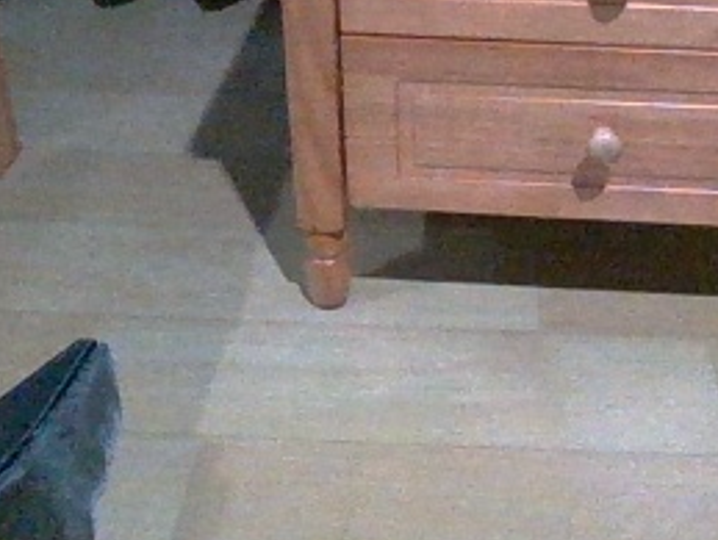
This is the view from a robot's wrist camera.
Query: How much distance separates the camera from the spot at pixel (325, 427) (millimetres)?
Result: 817
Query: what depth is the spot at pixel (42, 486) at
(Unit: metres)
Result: 0.089
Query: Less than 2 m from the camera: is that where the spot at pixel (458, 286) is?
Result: Yes.
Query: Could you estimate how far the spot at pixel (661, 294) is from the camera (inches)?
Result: 35.9
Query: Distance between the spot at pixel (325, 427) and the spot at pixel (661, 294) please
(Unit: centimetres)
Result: 30.5
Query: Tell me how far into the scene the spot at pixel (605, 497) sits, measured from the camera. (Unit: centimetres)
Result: 74.8
